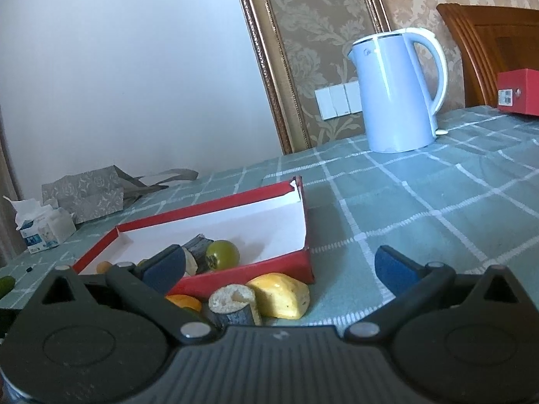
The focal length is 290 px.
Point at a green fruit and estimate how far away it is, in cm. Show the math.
Pixel: (222, 253)
Edges: (205, 255), (239, 255)
Size in pixels = 239 - 205 = 34 px
True size ≈ 3.3 cm
Depth = focal length * true size / size in pixels = 290 * 3.3 / 34 = 28.1 cm
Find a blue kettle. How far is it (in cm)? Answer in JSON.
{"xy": [399, 107], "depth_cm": 49.6}
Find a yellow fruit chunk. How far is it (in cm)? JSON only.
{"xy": [283, 297], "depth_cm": 19.0}
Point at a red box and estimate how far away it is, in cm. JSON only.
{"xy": [263, 220], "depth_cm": 37.4}
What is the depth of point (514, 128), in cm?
43.8
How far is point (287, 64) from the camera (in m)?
0.762
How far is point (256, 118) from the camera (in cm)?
88.9
